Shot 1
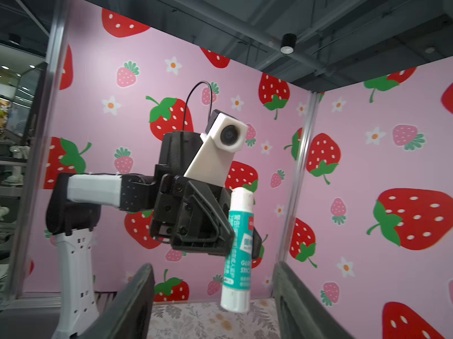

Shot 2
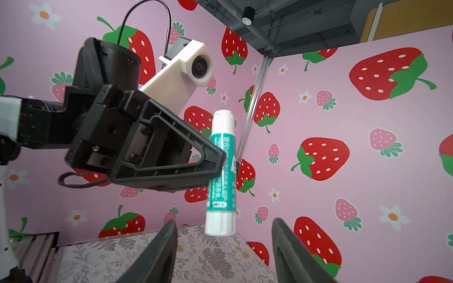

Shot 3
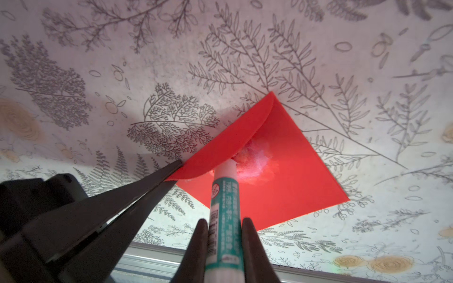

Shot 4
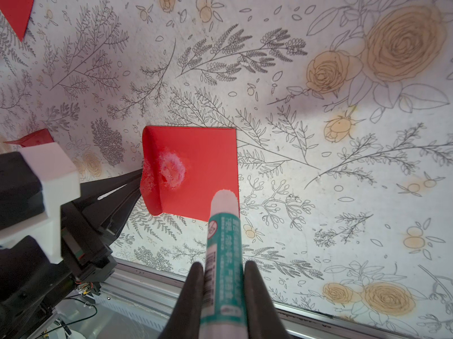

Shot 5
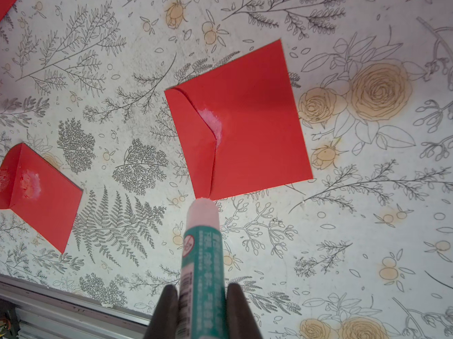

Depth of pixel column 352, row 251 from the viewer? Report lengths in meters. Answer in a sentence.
Pixel column 352, row 251 has a depth from the camera of 0.20 m.
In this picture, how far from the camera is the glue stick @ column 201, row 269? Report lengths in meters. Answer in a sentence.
The camera is separated from the glue stick @ column 201, row 269 by 0.09 m.
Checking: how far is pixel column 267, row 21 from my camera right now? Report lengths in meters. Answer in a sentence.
Pixel column 267, row 21 sits 0.18 m from the camera.
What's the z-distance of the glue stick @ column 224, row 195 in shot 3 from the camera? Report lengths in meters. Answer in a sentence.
Relative to the camera, the glue stick @ column 224, row 195 in shot 3 sits at a depth of 0.09 m.
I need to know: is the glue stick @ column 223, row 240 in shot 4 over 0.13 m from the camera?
no
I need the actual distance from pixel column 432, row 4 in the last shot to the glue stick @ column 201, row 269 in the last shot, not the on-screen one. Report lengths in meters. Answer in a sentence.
The estimated distance from the glue stick @ column 201, row 269 in the last shot to pixel column 432, row 4 in the last shot is 0.20 m.
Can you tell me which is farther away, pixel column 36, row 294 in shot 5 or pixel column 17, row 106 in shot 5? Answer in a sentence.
Between pixel column 36, row 294 in shot 5 and pixel column 17, row 106 in shot 5, the object deeper in the scene is pixel column 36, row 294 in shot 5.
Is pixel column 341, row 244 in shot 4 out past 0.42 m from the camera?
no
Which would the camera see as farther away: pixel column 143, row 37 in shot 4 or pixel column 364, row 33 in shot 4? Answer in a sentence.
When pixel column 143, row 37 in shot 4 and pixel column 364, row 33 in shot 4 are compared by camera distance, the farther is pixel column 143, row 37 in shot 4.
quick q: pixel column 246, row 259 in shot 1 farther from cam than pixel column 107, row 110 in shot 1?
no
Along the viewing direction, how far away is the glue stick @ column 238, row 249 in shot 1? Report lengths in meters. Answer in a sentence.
The photo places the glue stick @ column 238, row 249 in shot 1 at a depth of 0.14 m.
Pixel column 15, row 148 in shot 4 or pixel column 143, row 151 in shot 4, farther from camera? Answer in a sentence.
Of pixel column 15, row 148 in shot 4 and pixel column 143, row 151 in shot 4, the more distant from the viewpoint is pixel column 15, row 148 in shot 4.
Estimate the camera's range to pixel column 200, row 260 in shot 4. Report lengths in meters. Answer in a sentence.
Relative to the camera, pixel column 200, row 260 in shot 4 sits at a depth of 0.25 m.
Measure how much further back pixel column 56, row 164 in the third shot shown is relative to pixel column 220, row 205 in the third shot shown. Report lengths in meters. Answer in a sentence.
How much farther pixel column 56, row 164 in the third shot shown is than pixel column 220, row 205 in the third shot shown from the camera: 0.06 m.
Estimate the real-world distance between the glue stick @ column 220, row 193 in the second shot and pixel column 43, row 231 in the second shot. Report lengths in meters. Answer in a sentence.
Between the glue stick @ column 220, row 193 in the second shot and pixel column 43, row 231 in the second shot, the distance is 0.74 m.
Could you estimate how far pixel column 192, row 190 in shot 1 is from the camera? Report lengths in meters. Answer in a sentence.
The scene depth at pixel column 192, row 190 in shot 1 is 0.19 m.
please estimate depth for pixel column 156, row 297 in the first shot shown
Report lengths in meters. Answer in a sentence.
The distance from the camera to pixel column 156, row 297 in the first shot shown is 0.72 m.
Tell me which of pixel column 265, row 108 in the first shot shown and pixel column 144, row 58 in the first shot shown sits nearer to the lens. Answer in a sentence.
In the depth comparison of pixel column 265, row 108 in the first shot shown and pixel column 144, row 58 in the first shot shown, the closer one is pixel column 144, row 58 in the first shot shown.
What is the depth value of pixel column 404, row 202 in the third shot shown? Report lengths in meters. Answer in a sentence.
In camera coordinates, pixel column 404, row 202 in the third shot shown has a depth of 0.12 m.
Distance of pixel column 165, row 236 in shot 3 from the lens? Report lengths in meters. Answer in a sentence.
The camera is separated from pixel column 165, row 236 in shot 3 by 0.19 m.
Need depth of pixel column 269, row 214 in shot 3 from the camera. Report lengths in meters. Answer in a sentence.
The depth of pixel column 269, row 214 in shot 3 is 0.15 m.
